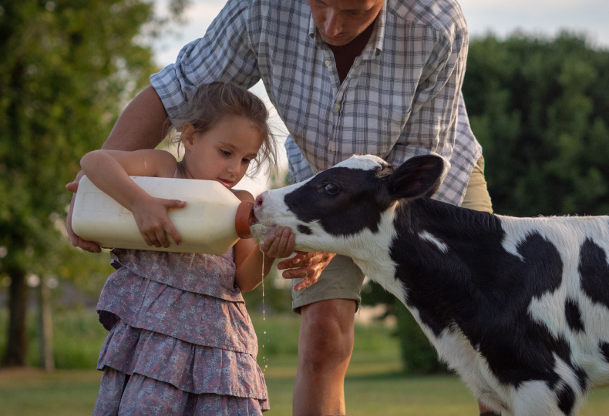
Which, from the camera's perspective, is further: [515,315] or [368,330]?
[368,330]

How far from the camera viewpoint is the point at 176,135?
155 inches

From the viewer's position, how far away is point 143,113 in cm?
397

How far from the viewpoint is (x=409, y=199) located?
3.54 metres

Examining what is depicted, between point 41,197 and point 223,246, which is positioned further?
point 41,197

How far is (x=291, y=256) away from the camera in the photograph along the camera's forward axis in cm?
405

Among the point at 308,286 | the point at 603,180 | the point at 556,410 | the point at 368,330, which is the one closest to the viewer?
the point at 556,410

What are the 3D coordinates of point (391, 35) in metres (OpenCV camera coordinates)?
(0.48, -0.96, 3.90)

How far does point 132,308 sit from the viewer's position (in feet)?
11.0

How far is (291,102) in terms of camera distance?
160 inches

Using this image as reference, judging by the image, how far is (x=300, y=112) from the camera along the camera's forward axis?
13.3ft

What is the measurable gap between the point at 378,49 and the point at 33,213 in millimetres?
16288

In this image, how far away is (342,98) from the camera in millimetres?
3953

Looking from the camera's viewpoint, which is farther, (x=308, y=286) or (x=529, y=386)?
(x=308, y=286)

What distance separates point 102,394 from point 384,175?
1.71 meters

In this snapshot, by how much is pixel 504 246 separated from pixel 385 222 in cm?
61

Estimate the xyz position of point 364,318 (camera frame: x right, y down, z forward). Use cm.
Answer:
(255, 473, 2991)

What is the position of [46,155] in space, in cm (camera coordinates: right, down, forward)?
(-707, -145, 1917)

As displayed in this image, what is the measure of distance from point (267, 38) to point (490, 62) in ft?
49.5

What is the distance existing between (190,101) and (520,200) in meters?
14.5

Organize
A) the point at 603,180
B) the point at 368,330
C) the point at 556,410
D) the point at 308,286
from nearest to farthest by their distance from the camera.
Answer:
the point at 556,410 < the point at 308,286 < the point at 603,180 < the point at 368,330

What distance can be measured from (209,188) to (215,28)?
4.12 ft

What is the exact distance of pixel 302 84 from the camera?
4.03 metres
